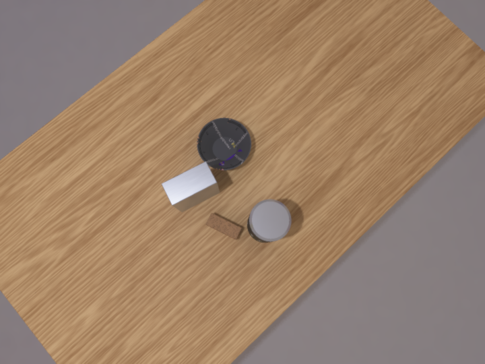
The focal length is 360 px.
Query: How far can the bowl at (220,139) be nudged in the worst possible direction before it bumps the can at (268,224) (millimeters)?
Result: 82 mm
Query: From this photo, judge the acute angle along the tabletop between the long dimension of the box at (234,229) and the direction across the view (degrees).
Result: 26°
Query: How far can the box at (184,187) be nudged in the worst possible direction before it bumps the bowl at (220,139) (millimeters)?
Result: 7 mm
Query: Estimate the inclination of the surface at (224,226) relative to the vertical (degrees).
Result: 90°
